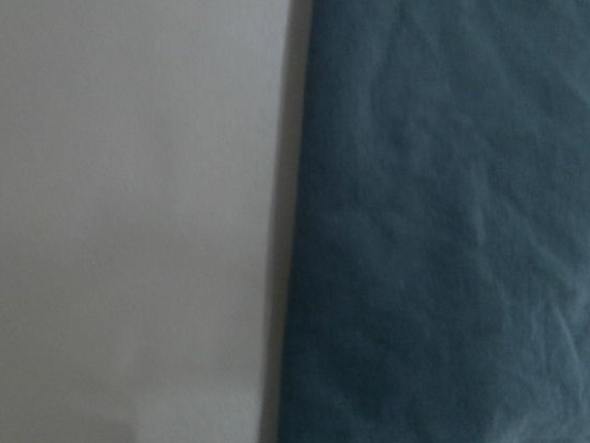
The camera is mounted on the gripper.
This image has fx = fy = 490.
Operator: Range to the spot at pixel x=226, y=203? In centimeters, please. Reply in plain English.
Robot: In this image, the depth of the spot at pixel x=226, y=203 is roughly 16.2 cm.
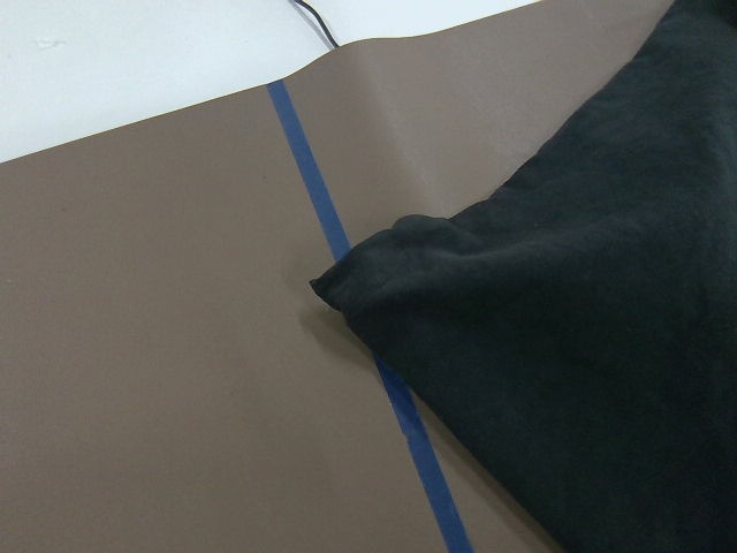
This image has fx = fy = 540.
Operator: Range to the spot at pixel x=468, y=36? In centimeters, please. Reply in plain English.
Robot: In this image, the depth of the spot at pixel x=468, y=36 is roughly 33.0 cm.
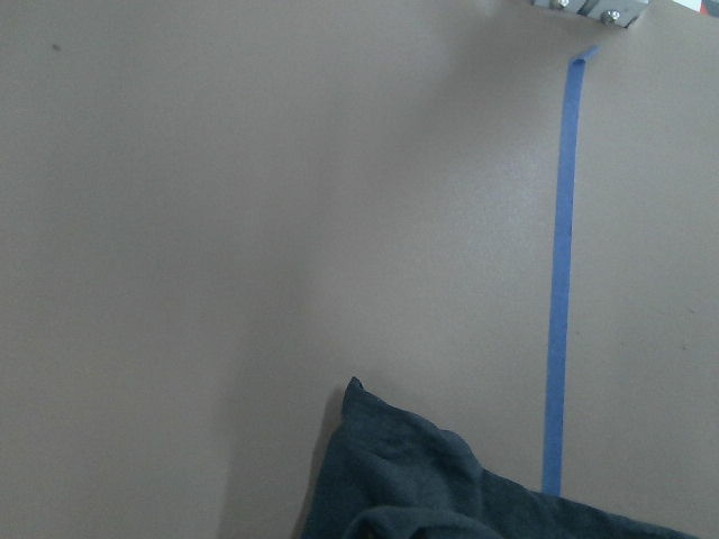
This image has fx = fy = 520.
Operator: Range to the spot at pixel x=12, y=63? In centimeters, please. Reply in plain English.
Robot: In this image, the depth of the spot at pixel x=12, y=63 is roughly 26.1 cm.
